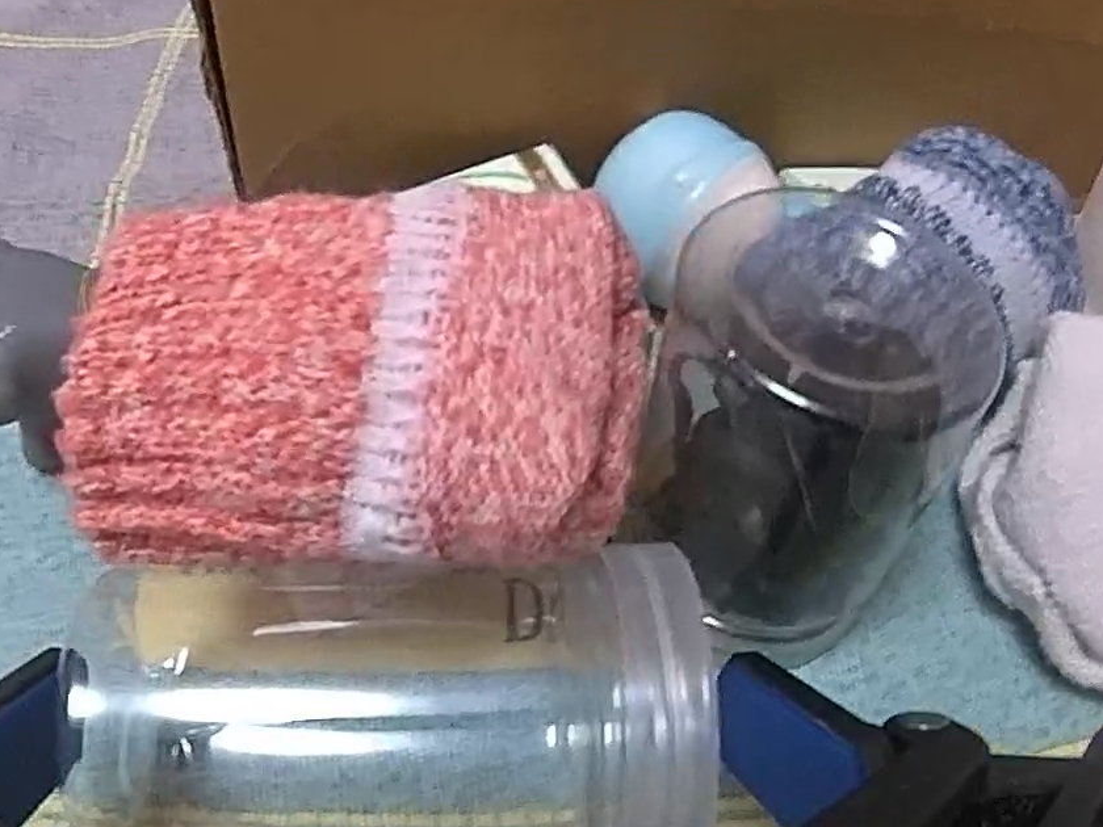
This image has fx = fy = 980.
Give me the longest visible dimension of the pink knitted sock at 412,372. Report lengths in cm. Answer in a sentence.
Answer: At full length, the pink knitted sock at 412,372 measures close to 8 centimetres.
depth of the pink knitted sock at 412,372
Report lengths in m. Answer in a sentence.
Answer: The pink knitted sock at 412,372 lies at roughly 0.13 metres from the camera.
